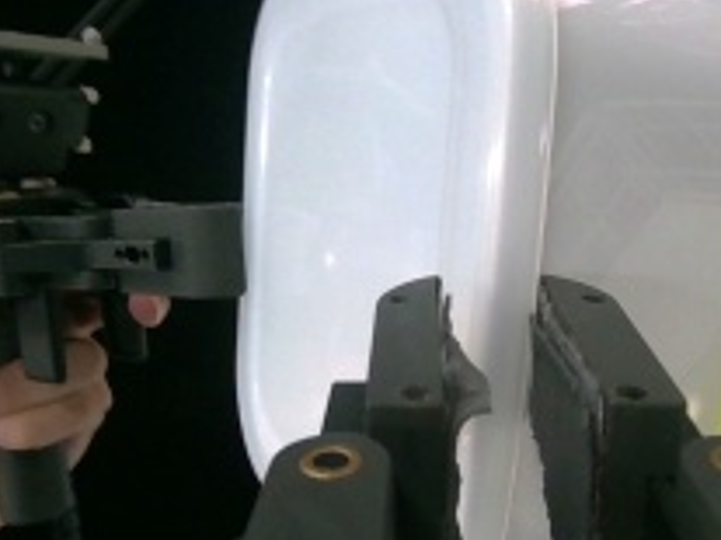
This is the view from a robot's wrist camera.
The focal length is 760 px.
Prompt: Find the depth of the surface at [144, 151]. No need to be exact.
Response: 114 centimetres

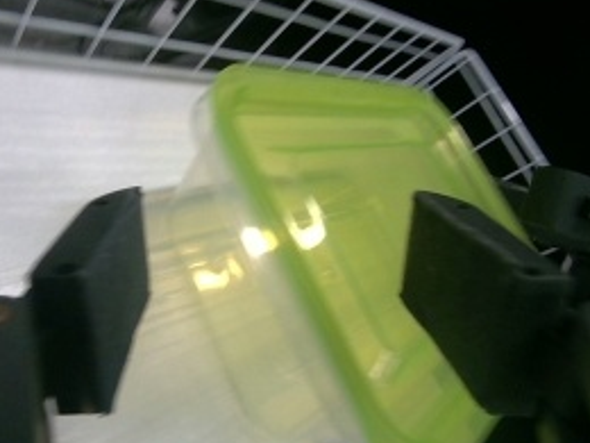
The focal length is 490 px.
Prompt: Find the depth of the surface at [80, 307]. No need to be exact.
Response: 8 centimetres

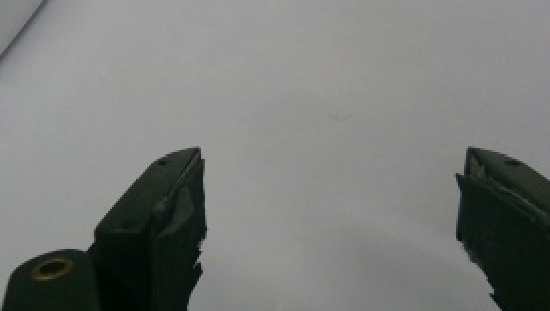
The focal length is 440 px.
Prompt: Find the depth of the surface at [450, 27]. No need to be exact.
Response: 18 centimetres

